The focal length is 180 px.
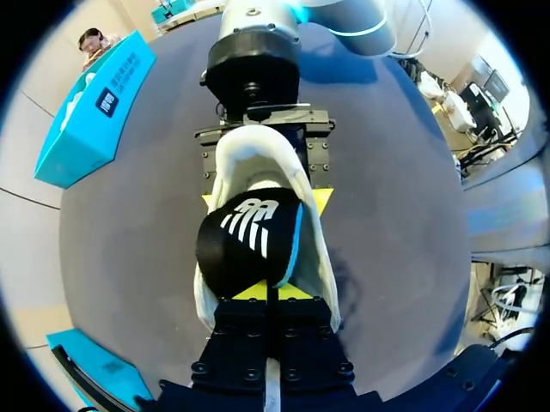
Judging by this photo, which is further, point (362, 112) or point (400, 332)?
point (362, 112)

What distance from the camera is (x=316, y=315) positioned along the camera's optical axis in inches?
2.92

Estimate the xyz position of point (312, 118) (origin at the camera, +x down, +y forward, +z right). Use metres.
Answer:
(-0.078, 0.139, 0.033)

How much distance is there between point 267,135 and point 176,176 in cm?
18.6

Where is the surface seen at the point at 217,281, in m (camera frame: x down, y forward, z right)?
(0.043, 0.101, -0.034)

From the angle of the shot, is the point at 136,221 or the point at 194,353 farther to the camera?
the point at 136,221

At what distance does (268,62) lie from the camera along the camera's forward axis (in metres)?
0.08

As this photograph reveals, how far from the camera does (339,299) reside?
7.16 inches

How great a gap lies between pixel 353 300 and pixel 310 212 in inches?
5.61

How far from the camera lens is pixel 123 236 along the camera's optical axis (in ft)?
0.69

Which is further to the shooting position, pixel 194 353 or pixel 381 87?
pixel 381 87

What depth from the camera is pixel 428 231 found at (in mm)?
187

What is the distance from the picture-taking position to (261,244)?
0.10 m

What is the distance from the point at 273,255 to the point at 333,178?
0.15 meters

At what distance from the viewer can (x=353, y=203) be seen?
0.20 meters

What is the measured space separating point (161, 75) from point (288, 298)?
0.50 metres

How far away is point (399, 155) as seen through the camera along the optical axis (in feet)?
0.69
